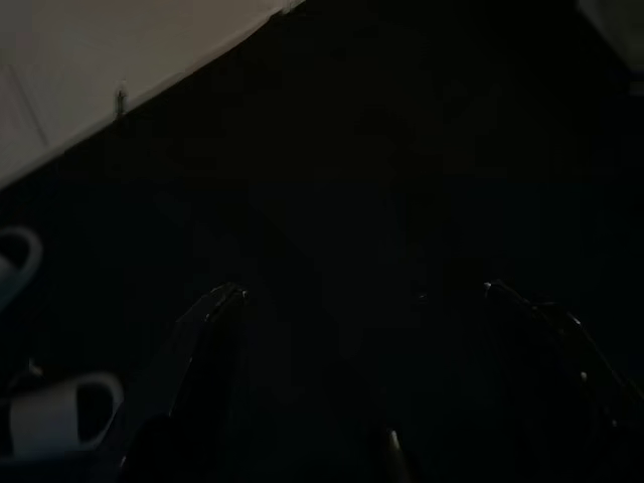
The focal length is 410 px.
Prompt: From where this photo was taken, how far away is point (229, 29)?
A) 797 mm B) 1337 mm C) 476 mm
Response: A) 797 mm

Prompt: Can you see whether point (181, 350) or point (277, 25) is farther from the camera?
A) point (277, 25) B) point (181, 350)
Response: A) point (277, 25)

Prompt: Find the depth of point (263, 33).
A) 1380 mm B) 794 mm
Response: B) 794 mm

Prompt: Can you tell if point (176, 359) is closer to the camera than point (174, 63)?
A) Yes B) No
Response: A) Yes

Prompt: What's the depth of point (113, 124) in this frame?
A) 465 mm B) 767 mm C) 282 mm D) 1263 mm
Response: B) 767 mm

